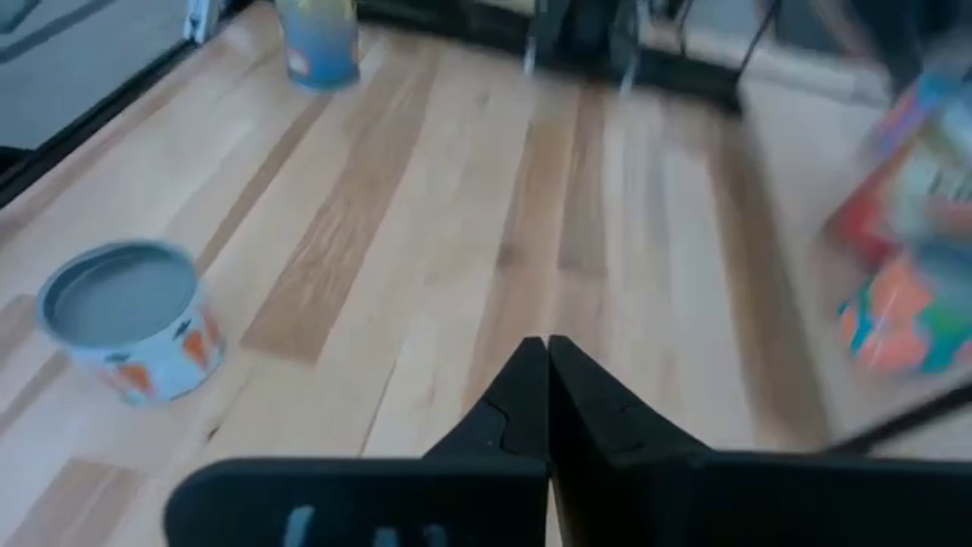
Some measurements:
### how long the orange-patterned can at (126,316) is in cm? Reply in plain English.
From one end to the other, the orange-patterned can at (126,316) is roughly 9 cm.

